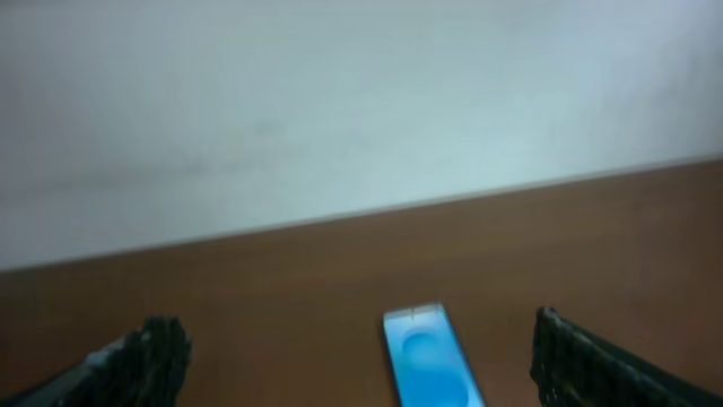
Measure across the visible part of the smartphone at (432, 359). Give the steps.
Physical size ≈ 7.2 cm
Edges: (394, 369), (460, 352)
Size in the image = √((460 − 394)² + (369 − 352)²) = 68 px
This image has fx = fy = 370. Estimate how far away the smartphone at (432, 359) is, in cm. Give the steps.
Depth = focal length × physical size ÷ size in the image = 370 × 7.2 ÷ 68 = 39.2 cm
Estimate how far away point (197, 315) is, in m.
0.473
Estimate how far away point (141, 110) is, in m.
0.499
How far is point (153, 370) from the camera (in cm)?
8.1
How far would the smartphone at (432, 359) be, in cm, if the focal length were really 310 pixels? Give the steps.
Depth = focal length × physical size ÷ size in the image = 310 × 7.2 ÷ 68 = 32.8 cm
